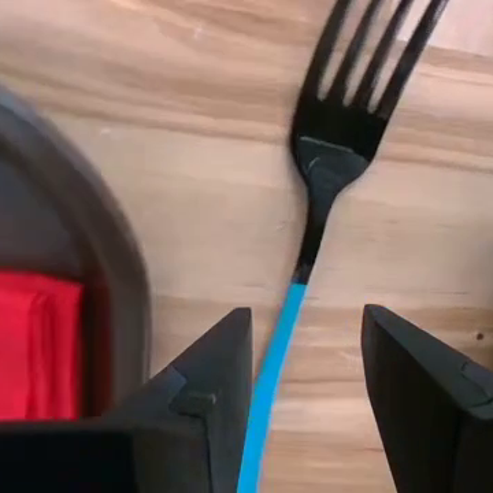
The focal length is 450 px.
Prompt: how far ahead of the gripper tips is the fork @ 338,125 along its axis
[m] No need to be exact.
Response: 0.03 metres.

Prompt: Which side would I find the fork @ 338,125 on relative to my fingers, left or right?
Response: Right.

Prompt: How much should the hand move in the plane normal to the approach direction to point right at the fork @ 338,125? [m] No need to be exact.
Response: Right: 0.01 metres, then up: 0.04 metres.

